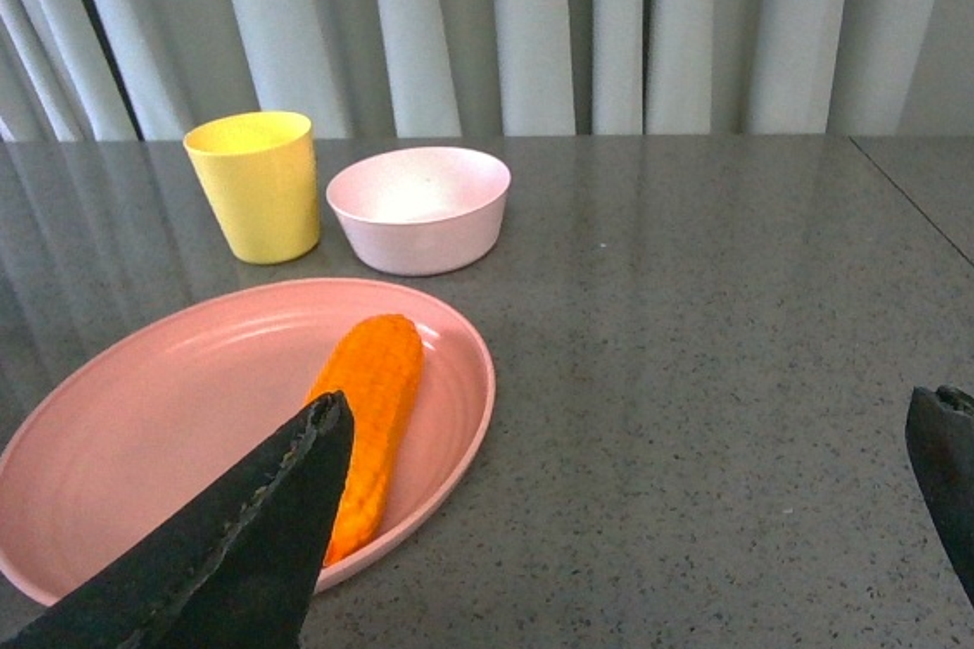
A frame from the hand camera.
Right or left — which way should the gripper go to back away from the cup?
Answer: right
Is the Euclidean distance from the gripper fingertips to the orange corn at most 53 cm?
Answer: Yes.
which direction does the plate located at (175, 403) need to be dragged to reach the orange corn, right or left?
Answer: right
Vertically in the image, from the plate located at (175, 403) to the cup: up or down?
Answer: up
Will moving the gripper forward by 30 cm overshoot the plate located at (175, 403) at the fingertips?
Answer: Yes.
